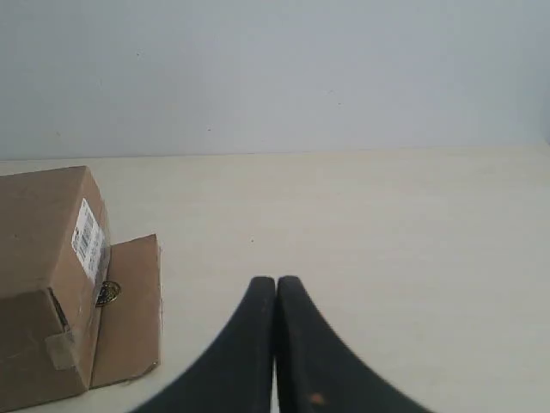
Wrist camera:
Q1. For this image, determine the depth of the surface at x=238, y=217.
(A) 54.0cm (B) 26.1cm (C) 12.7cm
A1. A

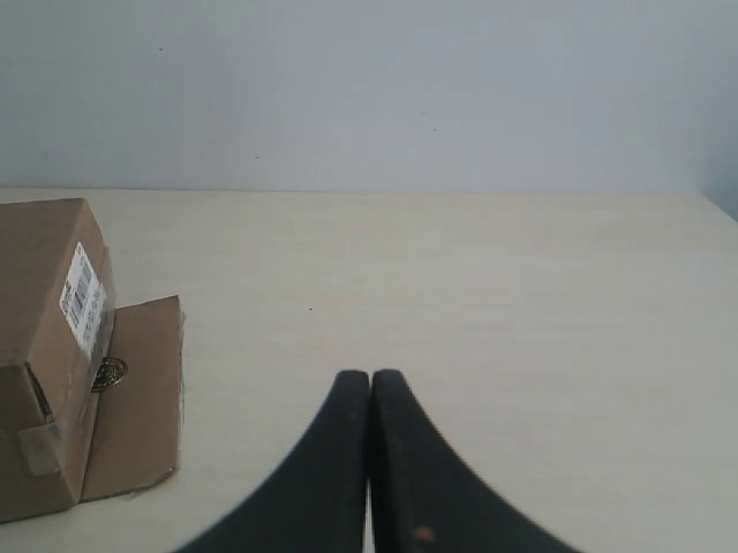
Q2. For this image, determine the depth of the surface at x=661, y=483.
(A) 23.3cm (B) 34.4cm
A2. B

